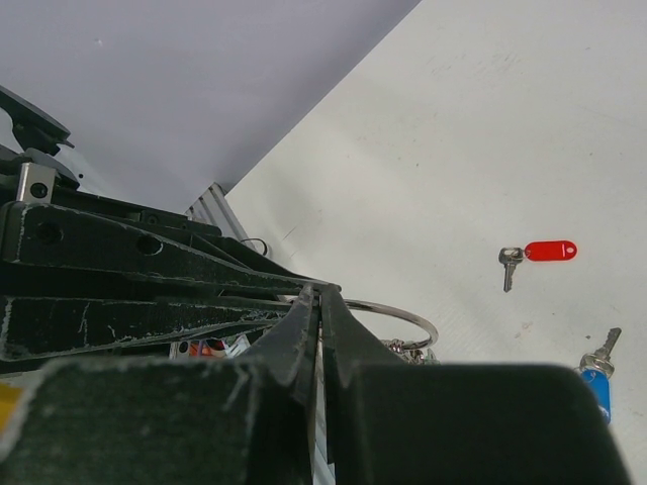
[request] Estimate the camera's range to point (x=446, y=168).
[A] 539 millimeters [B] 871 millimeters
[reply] A
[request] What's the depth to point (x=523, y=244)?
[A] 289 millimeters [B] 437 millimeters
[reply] B
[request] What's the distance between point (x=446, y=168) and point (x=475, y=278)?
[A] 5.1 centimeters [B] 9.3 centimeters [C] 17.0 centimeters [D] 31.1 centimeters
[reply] C
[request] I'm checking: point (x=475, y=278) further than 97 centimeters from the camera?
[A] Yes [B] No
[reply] B
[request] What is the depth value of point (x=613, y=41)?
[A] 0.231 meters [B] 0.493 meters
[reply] B
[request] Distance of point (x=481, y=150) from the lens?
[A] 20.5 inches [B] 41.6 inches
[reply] A
